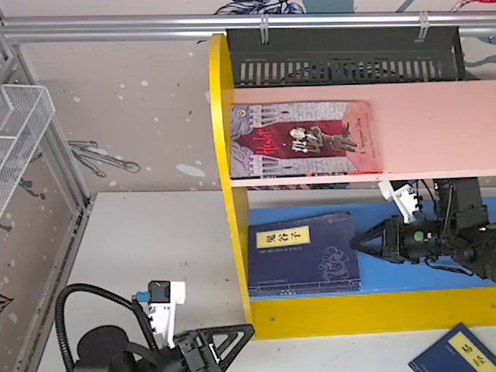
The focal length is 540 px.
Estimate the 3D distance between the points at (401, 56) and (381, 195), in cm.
27.2
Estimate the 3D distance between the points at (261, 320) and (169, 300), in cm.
31.2
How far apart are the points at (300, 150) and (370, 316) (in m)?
0.415
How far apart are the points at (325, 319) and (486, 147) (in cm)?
44.4
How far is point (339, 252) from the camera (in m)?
0.905
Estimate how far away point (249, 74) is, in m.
0.945
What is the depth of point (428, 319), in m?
1.008
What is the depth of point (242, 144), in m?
0.714
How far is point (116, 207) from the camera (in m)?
1.232
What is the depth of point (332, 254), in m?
0.901
